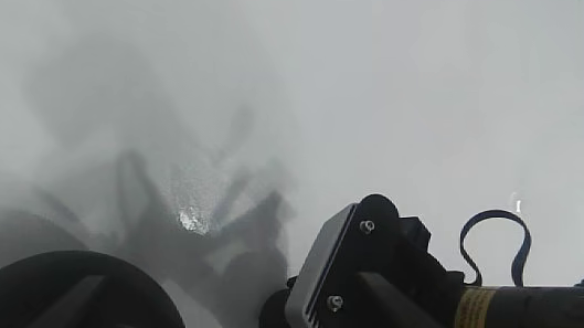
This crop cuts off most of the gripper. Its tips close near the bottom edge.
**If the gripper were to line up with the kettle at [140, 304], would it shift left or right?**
left

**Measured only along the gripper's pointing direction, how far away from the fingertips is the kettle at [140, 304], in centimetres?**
12.9

